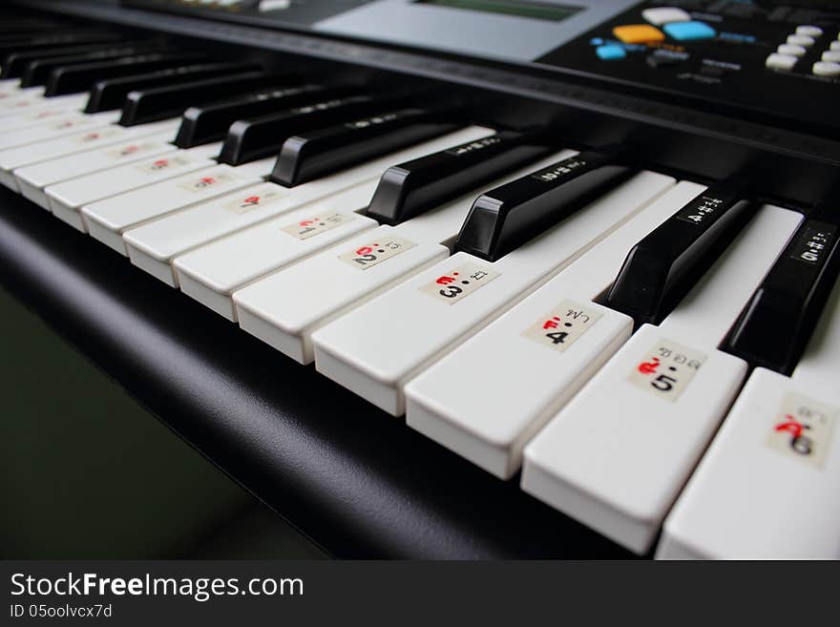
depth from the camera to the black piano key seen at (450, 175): 10.2 inches
